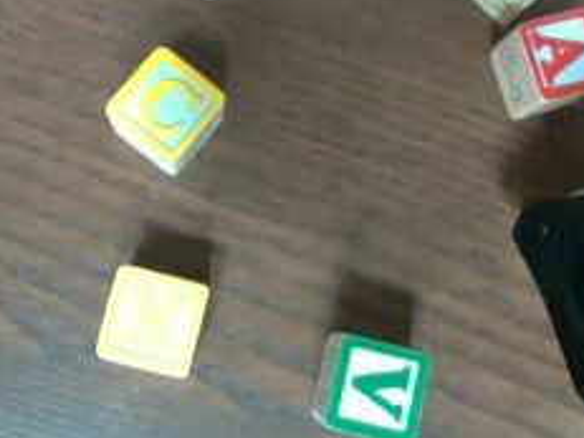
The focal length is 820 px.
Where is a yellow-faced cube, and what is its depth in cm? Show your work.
Pixel: (168, 107)
Edge pixels: (129, 80), (207, 141)
Apparent size = sqrt((207 - 129)**2 + (141 - 80)**2) = 99 px
Actual size ~ 3.3 cm
Depth = focal length * actual size / apparent size = 820 * 3.3 / 99 = 27.3 cm
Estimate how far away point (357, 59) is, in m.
0.314
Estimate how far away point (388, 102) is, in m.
0.312
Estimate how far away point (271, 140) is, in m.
0.306
